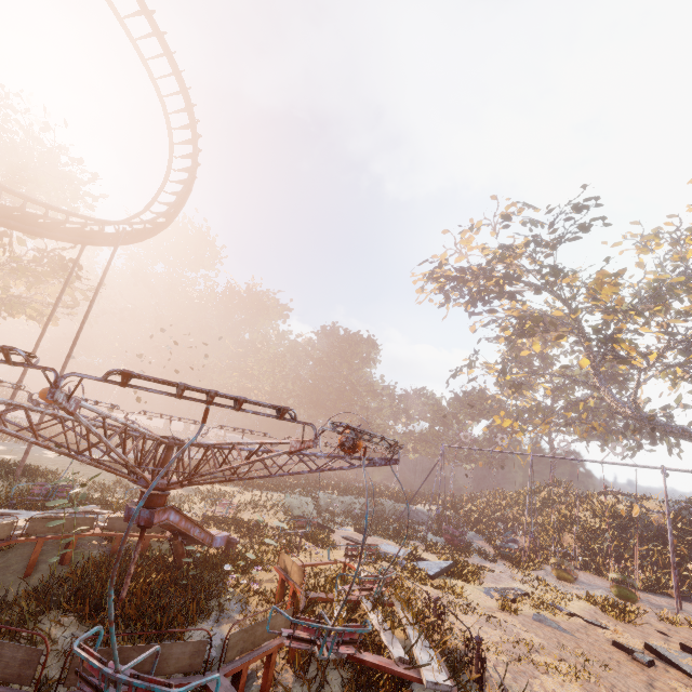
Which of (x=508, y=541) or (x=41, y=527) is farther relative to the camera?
(x=508, y=541)

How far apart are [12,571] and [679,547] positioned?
99.7 feet

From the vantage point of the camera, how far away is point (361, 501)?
97.1 feet

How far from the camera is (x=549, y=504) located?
30.3 m

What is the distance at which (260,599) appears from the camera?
334 inches

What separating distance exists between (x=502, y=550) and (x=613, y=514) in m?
8.45

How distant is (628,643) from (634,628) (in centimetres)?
229

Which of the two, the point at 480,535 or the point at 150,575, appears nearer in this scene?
the point at 150,575

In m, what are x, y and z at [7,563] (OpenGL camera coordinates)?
(-8.45, -5.43, -8.62)

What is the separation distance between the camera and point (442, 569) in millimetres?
14195

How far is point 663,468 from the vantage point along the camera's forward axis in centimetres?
1703

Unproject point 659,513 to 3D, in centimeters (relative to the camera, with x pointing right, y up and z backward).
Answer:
(2079, -1110, -2298)

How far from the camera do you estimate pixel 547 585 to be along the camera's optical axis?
15461 millimetres

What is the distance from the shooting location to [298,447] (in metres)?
4.28

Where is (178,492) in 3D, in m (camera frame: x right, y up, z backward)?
(-9.66, -8.47, -20.00)

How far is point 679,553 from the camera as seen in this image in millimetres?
20047

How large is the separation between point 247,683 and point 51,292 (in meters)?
29.9

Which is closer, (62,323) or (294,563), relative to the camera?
(294,563)

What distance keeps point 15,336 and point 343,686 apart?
87023 mm

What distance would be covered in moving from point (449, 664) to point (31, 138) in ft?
99.1

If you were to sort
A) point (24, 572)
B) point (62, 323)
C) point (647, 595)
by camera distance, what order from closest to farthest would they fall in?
point (24, 572)
point (647, 595)
point (62, 323)

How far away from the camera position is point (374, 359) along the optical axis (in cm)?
6575

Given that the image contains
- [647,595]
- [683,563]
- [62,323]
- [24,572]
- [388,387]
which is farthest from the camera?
[62,323]
